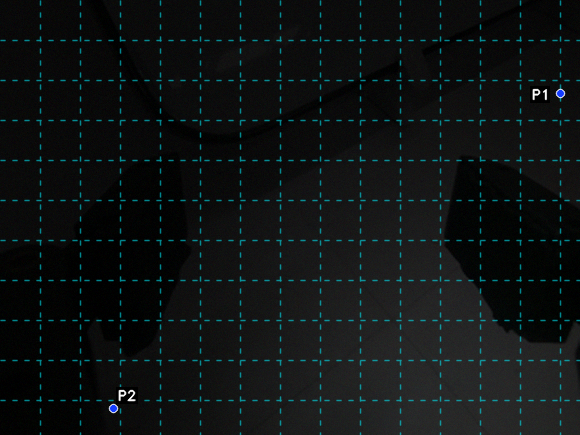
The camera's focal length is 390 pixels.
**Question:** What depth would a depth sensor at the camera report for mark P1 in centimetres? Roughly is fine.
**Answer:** 23

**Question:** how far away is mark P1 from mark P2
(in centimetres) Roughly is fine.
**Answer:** 27

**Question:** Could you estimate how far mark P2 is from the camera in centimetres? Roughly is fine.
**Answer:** 12

